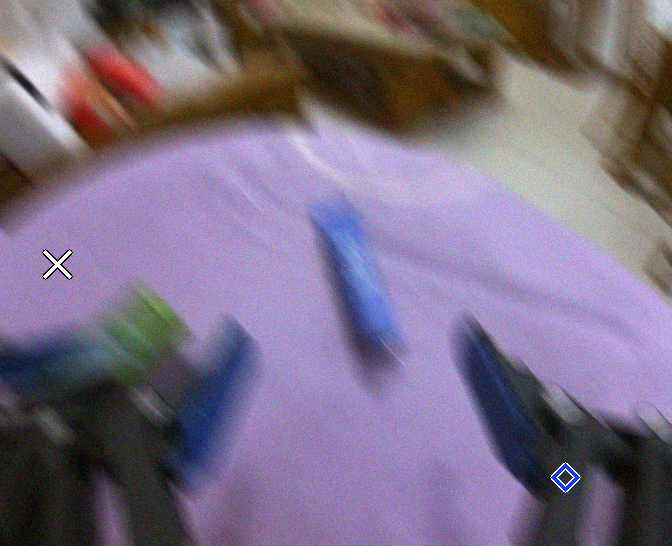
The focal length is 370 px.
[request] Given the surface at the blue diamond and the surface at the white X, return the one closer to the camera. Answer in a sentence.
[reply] For the surface at the blue diamond versus the surface at the white X, closer to the camera is the surface at the blue diamond.
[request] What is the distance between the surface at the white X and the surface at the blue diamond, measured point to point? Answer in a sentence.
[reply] The straight-line distance between the surface at the white X and the surface at the blue diamond is 30.4 cm.
